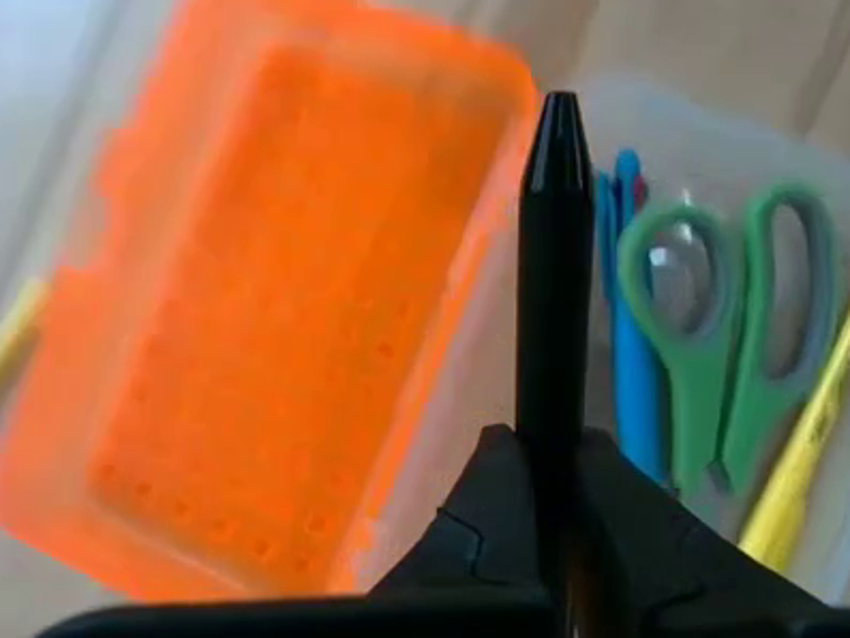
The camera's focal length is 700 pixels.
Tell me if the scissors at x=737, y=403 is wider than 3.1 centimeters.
yes
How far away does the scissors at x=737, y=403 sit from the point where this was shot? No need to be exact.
approx. 23 centimeters
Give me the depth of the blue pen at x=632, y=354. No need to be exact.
approx. 23 centimeters
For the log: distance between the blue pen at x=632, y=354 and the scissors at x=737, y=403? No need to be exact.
approx. 4 centimeters
